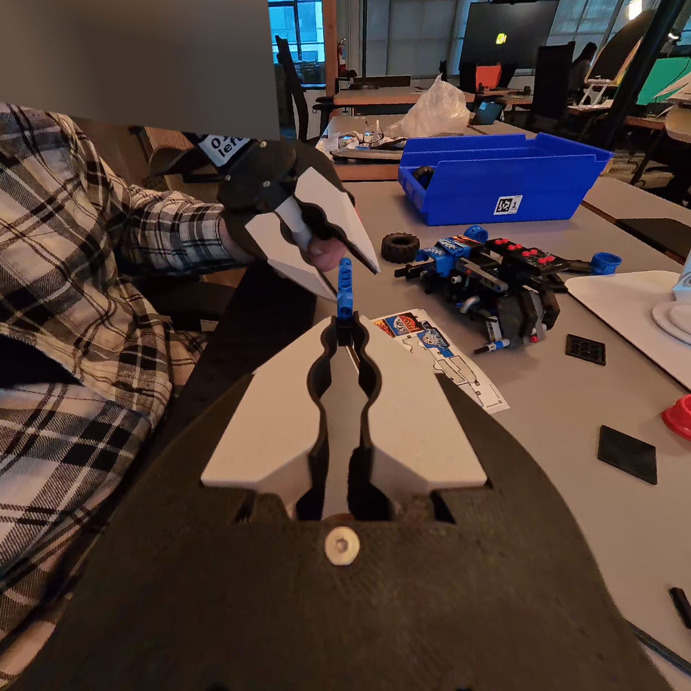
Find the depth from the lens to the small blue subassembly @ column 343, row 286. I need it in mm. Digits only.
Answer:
140
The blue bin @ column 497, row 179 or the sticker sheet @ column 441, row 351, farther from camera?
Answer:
blue bin
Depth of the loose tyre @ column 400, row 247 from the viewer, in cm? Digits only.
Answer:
40.6
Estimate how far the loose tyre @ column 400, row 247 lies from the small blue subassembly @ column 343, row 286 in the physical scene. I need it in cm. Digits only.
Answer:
29.7
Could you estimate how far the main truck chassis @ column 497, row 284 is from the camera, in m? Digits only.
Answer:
0.261
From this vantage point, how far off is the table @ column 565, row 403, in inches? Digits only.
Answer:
9.5
